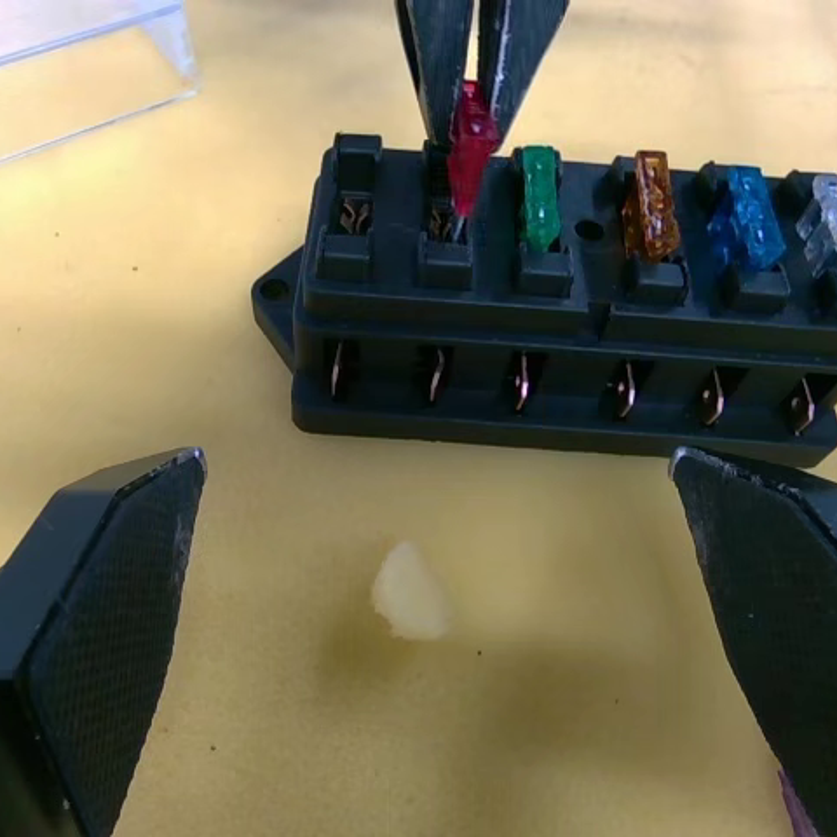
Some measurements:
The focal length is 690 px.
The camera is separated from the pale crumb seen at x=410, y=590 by 11 centimetres.
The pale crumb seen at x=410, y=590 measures 1 centimetre across.
